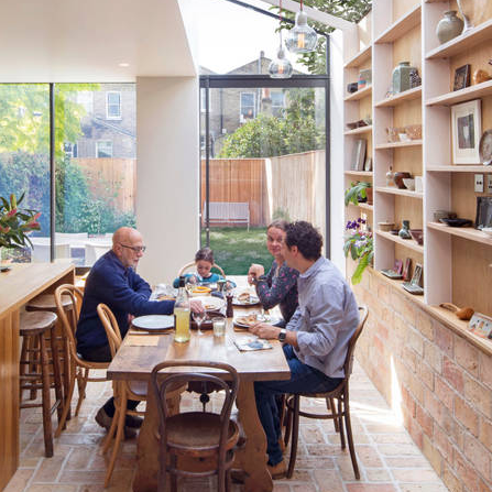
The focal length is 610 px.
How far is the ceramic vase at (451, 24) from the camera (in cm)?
314.3
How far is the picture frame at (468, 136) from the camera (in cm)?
311.7
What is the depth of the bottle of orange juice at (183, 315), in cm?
313.7
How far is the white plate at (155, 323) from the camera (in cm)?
342.4
